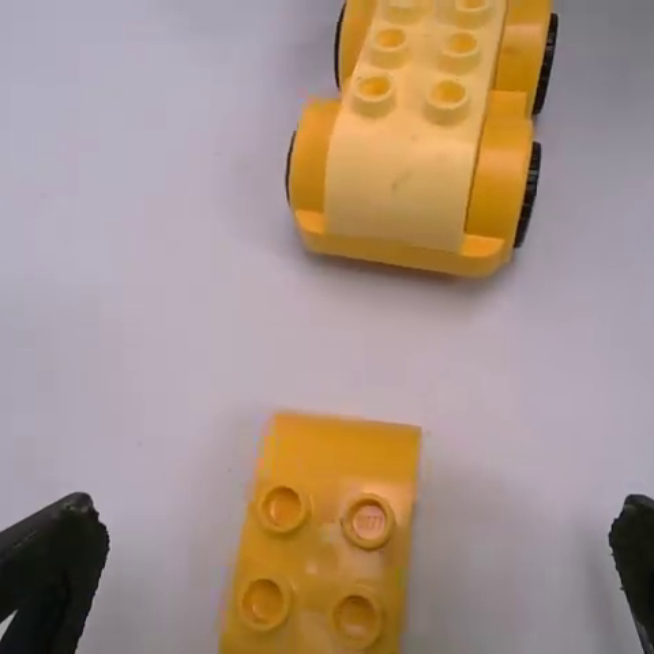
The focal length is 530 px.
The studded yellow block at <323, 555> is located 8 millimetres from the end effector's fingertips.
